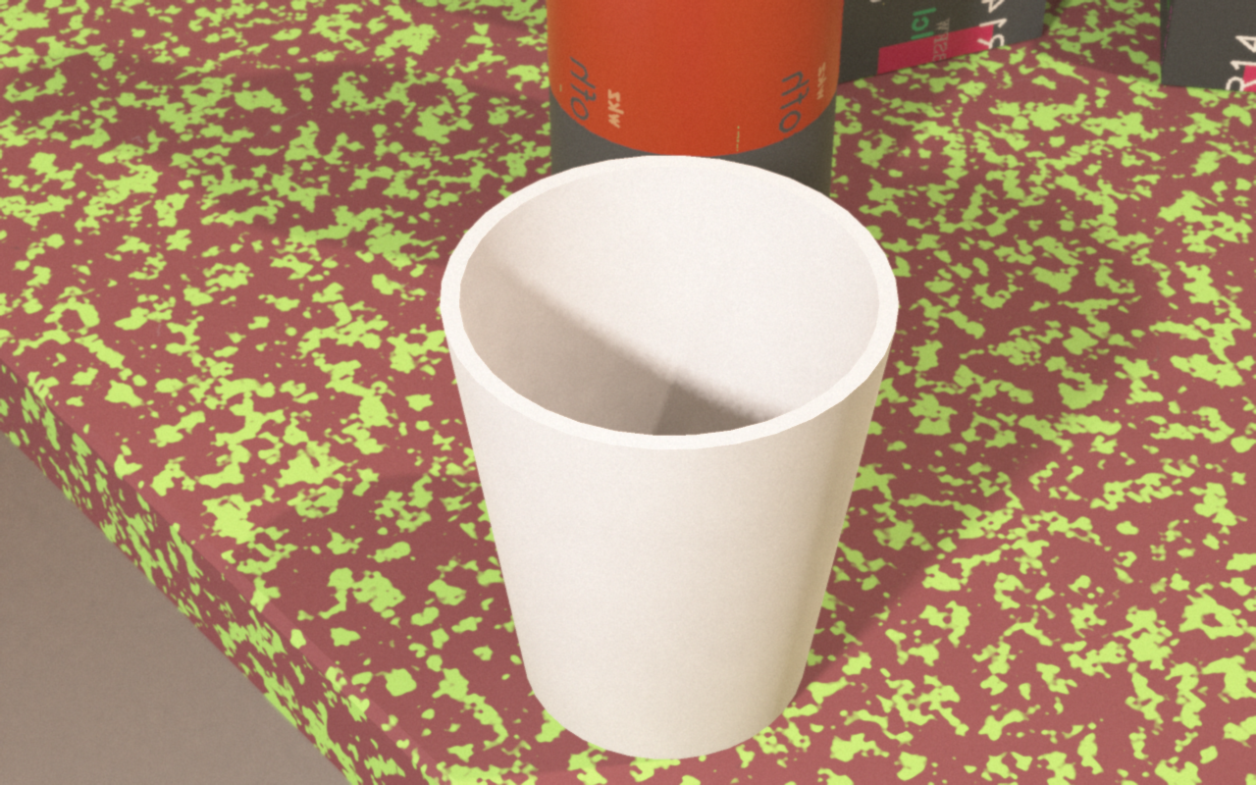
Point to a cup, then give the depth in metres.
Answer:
(667, 340), 0.452 metres

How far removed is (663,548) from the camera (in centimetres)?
39.9

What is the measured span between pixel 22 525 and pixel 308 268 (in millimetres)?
1131

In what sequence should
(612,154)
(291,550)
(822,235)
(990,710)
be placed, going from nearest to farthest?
(822,235)
(990,710)
(291,550)
(612,154)

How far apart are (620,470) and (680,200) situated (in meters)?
0.068

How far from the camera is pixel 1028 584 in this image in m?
0.476

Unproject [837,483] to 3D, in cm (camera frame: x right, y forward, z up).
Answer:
(3.3, 40.8, -1.4)

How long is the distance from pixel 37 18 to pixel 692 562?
0.943 ft

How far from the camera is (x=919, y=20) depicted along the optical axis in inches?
23.28

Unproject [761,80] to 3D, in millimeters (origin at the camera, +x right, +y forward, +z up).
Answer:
(26, 499, 61)

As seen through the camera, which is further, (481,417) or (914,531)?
(914,531)

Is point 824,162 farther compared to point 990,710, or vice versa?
point 824,162

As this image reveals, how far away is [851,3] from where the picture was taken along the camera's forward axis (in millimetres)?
581

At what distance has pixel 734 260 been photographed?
440 mm

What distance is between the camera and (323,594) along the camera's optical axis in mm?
474

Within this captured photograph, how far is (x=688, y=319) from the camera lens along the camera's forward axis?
44.9 cm

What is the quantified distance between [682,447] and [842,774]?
8.9cm

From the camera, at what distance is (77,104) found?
23.21 inches
